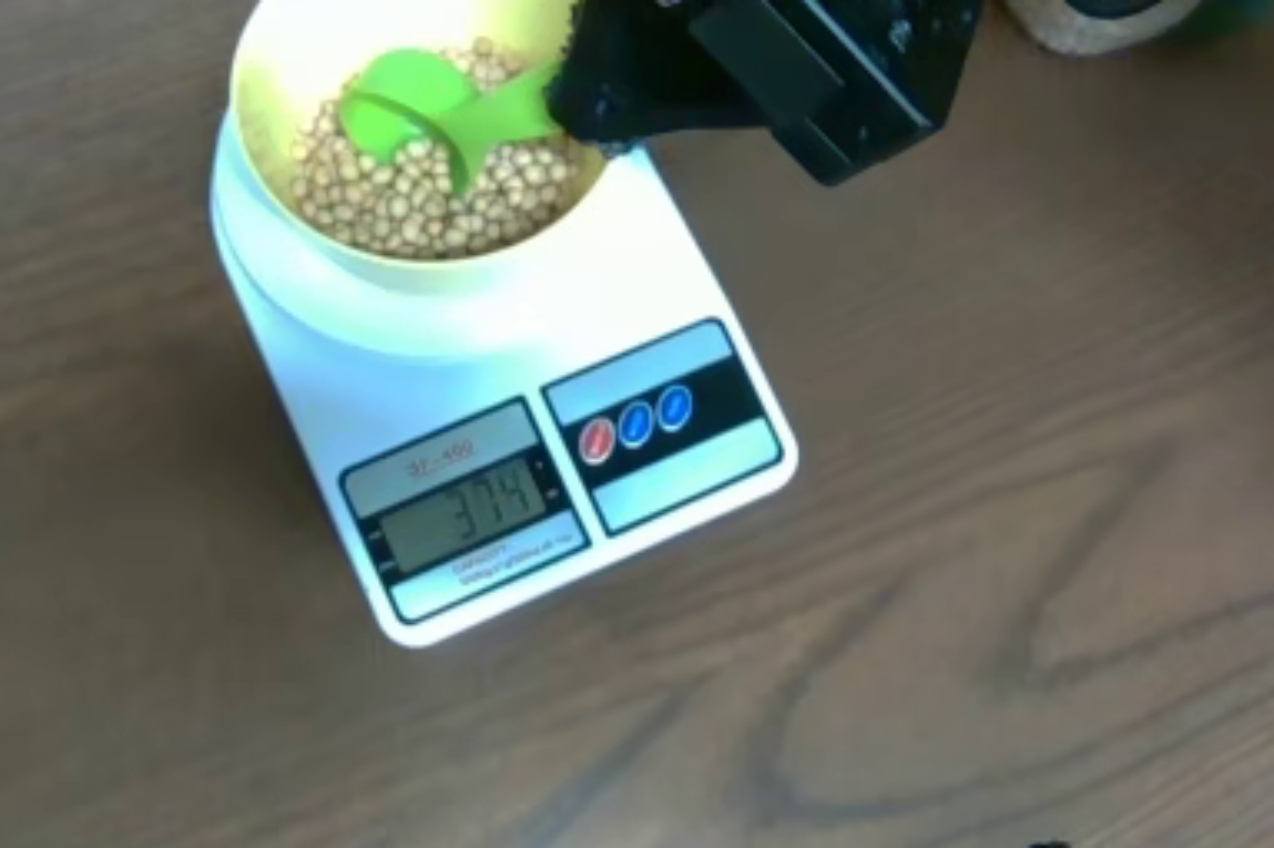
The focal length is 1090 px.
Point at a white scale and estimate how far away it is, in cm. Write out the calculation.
Location: (540, 420)
Opposite edges: (284, 401), (687, 226)
Span in the image = sqrt((687 - 284)**2 + (401 - 226)**2) = 439 px
True span ~ 15.1 cm
Distance from the camera = focal length * true span / span in the image = 1090 * 15.1 / 439 = 37.5 cm
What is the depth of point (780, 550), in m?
0.370
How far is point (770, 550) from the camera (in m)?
0.370
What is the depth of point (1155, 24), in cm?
40.1
